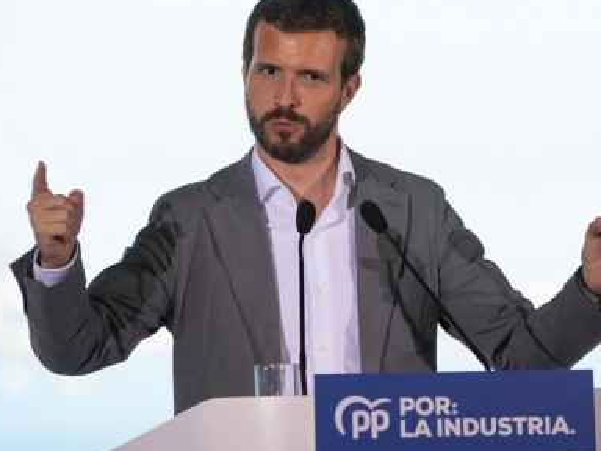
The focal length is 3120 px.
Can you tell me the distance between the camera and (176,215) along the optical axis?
21.9 ft

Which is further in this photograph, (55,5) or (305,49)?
(55,5)

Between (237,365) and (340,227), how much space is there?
516 mm

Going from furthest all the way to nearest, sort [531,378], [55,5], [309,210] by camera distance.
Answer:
[55,5]
[309,210]
[531,378]

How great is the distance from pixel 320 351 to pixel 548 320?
1.60ft

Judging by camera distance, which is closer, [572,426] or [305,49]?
[572,426]

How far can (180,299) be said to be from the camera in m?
6.53

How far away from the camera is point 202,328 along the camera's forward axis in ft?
20.9

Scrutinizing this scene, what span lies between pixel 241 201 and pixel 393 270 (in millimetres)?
383

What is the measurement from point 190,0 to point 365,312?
3816 millimetres

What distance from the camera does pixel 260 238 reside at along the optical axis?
6509mm

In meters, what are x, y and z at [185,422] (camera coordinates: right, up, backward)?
(-0.18, -0.31, -4.89)

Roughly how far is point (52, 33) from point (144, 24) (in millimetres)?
296

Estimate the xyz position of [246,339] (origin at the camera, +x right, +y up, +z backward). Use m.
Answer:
(-0.11, -0.23, -6.28)

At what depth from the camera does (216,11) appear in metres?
10.0

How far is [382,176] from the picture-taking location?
7.01 metres

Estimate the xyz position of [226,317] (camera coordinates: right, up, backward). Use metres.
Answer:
(-0.15, -0.19, -6.33)

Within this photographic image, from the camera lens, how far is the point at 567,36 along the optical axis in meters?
10.5

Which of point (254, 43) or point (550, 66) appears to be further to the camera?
point (550, 66)

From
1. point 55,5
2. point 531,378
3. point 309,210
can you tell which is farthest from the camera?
point 55,5

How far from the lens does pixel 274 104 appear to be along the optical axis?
673cm

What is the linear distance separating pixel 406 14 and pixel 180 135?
90 cm

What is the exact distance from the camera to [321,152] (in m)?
6.93
